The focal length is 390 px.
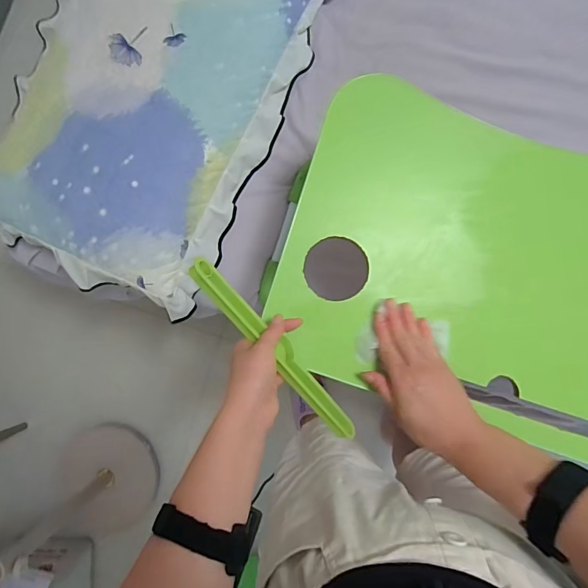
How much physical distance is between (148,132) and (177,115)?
59 mm

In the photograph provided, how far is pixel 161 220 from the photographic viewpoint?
644 mm

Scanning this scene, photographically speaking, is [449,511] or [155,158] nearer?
[449,511]

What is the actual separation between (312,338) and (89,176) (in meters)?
0.478

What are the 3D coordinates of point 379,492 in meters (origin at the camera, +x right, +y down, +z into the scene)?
(0.091, 0.213, 0.447)

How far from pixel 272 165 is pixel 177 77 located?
226 mm

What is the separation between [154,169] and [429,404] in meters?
0.547

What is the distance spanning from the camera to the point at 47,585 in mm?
961

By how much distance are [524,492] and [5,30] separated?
78.74 inches

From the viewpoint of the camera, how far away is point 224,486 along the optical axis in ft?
1.110

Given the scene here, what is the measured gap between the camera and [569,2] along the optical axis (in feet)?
2.303

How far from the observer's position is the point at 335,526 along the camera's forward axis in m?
0.394

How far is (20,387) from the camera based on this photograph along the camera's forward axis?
116.1 cm

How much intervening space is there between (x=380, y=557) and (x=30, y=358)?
1.229 meters

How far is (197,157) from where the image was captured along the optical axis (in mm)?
651

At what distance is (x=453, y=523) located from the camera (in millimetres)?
375

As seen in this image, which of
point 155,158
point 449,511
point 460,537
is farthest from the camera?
point 155,158

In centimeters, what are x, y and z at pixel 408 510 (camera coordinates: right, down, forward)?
(10.7, 20.3, 39.2)

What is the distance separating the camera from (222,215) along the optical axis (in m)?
0.688

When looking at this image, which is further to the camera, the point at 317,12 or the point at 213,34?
the point at 317,12

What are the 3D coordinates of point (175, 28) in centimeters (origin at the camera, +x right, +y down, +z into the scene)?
(-21.2, -47.4, 64.6)

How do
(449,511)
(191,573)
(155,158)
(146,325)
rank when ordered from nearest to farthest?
(191,573)
(449,511)
(155,158)
(146,325)

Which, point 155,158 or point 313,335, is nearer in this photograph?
point 313,335
